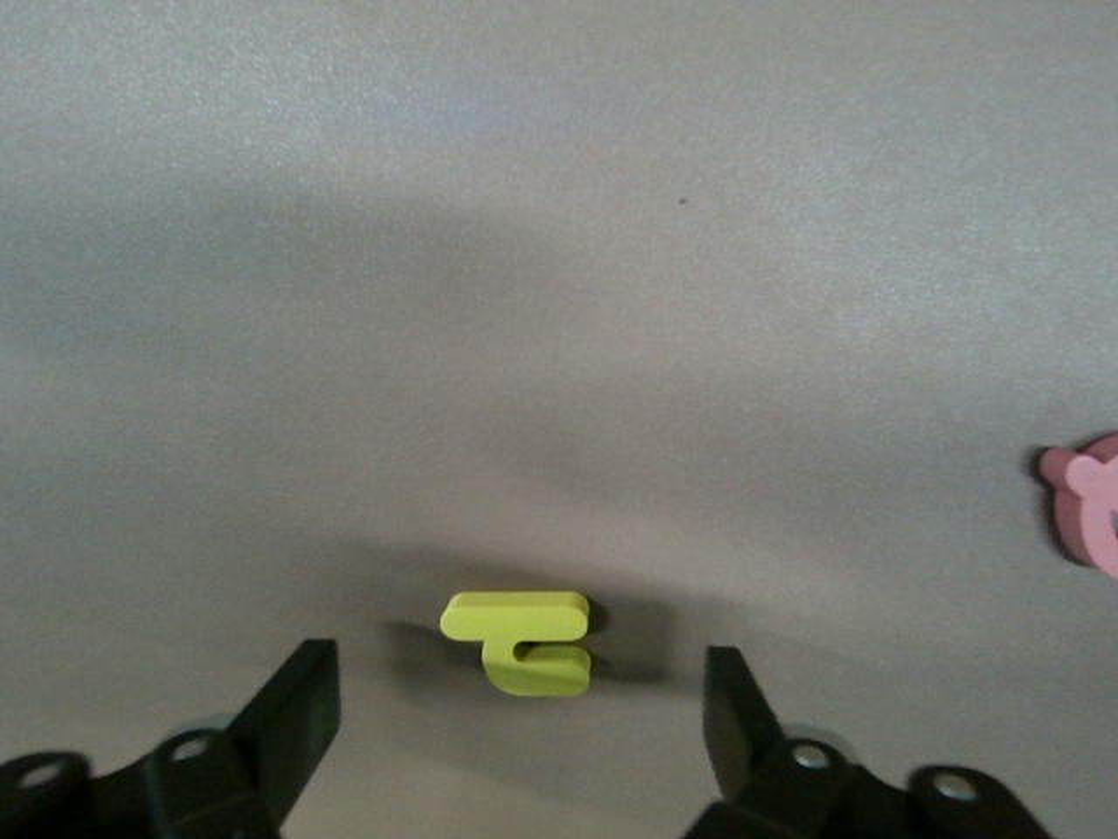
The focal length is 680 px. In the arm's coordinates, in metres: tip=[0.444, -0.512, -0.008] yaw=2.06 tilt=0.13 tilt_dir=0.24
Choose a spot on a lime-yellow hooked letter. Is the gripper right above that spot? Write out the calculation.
Lime-yellow hooked letter: pixel (519, 642)
Going straight down, the gripper lands at: (521, 683)
Gap right in the picture ≈ 0.000 m
Gap up in the picture ≈ 0.013 m
Picture right, in the arm's axes = (cos(yaw), sin(yaw)) = (cos(2.06), sin(2.06)) = (-0.470, 0.883)
Picture up, in the arm's axes = (-sin(yaw), cos(yaw)) = (-0.883, -0.470)
Move = gap right × picture right + gap up × picture up = 0.000 × (-0.470, 0.883) + 0.013 × (-0.883, -0.470) = (-0.011, -0.006) m
New position = tip + move = (0.444, -0.512) + (-0.011, -0.006) = (0.433, -0.518) m
Distance to move = √((-0.011)² + (-0.006)²) = 0.013 m
Lined up (within 0.02 m)? 0.013 < 0.02, so yes
